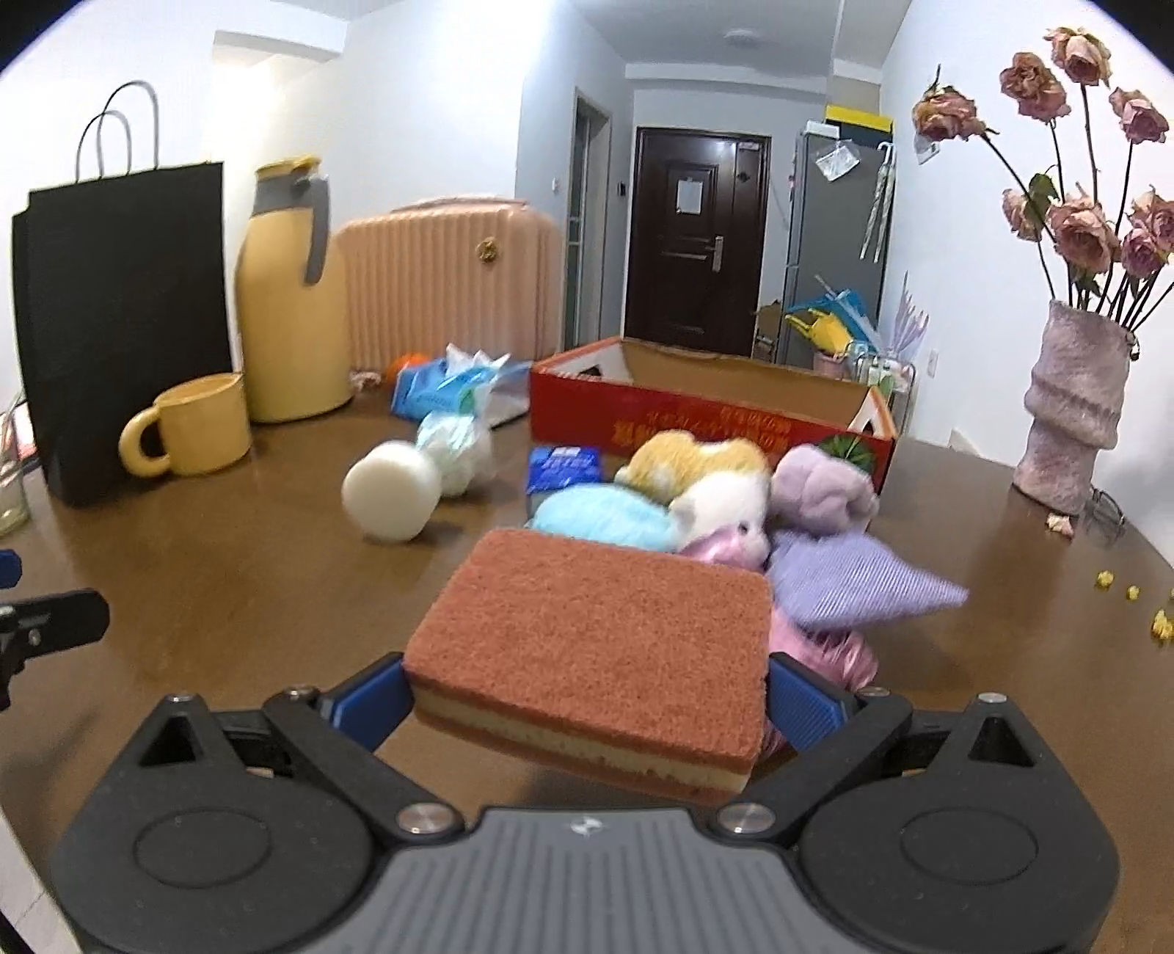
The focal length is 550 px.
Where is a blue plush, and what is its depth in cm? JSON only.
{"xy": [599, 522], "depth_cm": 31.2}
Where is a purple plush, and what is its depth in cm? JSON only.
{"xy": [822, 489], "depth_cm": 31.6}
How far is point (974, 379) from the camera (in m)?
1.209
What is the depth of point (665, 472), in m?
0.376
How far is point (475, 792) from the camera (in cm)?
19.1
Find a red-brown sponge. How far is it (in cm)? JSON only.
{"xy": [595, 635], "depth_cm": 13.5}
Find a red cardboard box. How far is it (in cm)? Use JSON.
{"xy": [705, 423], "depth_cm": 44.3}
